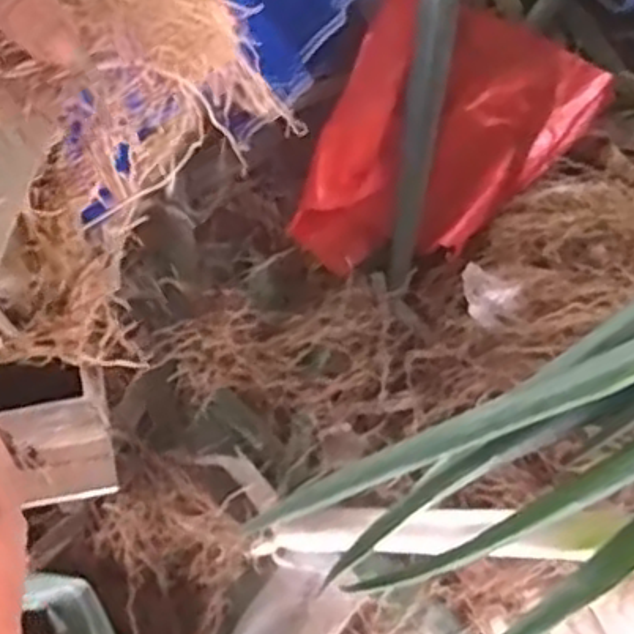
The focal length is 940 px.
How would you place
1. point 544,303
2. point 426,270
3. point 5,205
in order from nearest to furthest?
point 5,205
point 544,303
point 426,270

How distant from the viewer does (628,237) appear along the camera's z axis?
2.031ft

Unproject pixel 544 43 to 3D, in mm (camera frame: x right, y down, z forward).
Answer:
(183, -220, 751)

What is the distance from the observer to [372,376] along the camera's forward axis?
68.8cm

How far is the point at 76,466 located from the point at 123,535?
13.9 cm

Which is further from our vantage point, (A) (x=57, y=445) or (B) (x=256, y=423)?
(B) (x=256, y=423)

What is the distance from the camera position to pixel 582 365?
525 mm

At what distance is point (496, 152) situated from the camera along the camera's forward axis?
0.720 meters

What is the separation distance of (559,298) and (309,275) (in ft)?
0.607

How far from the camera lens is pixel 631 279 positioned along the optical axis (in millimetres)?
593

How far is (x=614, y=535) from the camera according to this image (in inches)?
21.38

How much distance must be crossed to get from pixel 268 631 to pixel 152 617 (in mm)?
78

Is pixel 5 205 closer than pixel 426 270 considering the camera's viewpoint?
Yes

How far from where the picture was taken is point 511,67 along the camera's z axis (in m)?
0.744

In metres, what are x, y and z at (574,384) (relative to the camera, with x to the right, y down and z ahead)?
(0.138, 0.035, 0.517)

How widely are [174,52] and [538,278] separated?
34.0cm

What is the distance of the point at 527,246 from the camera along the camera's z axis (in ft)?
2.139

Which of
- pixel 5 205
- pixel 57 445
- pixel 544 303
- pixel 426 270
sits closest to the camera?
pixel 5 205

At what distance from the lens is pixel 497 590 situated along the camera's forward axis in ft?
2.103

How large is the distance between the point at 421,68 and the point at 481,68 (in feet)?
0.159

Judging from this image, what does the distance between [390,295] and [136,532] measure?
0.244 meters

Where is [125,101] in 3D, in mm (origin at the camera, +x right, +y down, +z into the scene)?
(-76, -85, 367)
